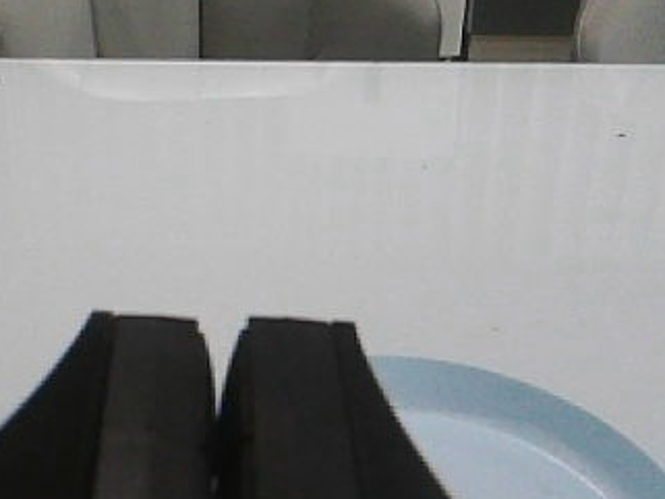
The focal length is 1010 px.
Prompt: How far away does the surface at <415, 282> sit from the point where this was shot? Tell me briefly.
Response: Roughly 54.3 cm.

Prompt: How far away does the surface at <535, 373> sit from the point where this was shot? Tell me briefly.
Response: Roughly 47.3 cm.

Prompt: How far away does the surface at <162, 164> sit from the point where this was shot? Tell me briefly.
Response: Roughly 67.1 cm.

